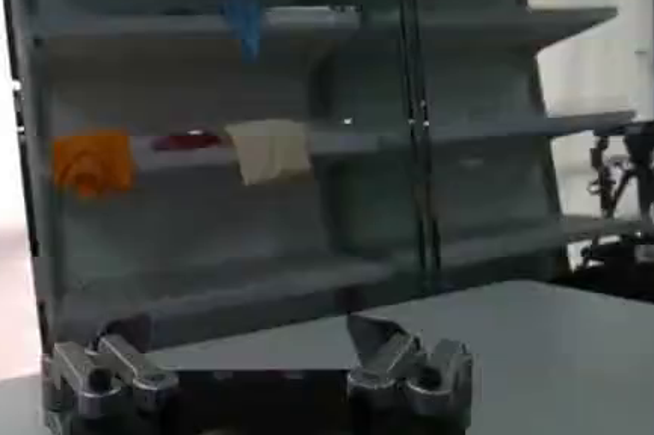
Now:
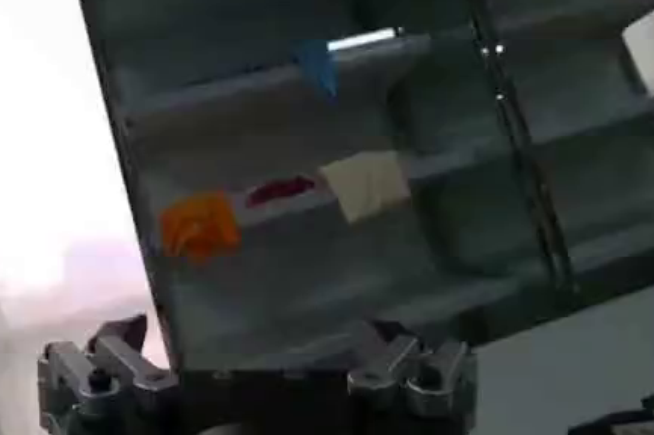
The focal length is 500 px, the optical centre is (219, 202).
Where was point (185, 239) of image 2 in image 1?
[75, 174]
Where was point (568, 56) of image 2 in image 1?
[486, 66]
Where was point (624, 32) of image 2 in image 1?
[538, 53]
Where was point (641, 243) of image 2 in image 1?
[504, 249]
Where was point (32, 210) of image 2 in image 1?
out of view
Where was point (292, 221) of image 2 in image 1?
[197, 176]
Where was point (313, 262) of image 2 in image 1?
[211, 220]
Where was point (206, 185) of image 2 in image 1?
[116, 124]
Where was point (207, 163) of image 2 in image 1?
[121, 103]
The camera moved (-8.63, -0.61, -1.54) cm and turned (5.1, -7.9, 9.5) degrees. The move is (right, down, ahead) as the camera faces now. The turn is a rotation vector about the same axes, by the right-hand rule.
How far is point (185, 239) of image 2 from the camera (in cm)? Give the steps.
Same point in image 1: (75, 174)
Lens distortion: small
Corrected for the turn = (75, 174) rotated by (-5.1, 7.9, -9.5) degrees = (148, 236)
Parallax in x = 148 − 185 = -37 px
Pixels from centre = 148 − 219 = -71 px
Depth = (focal length × move right − pixels from centre × move ahead) ÷ parallax = (500 × (-8.63) − (-71) × (-1.54)) ÷ (-37) = (-4315 − 109.34) ÷ (-37) = -4424.34 ÷ (-37) = 119.6 cm
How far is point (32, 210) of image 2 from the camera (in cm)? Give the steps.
Same point in image 1: out of view, so can't triangulate
Estimated depth ≈ 174.4 cm
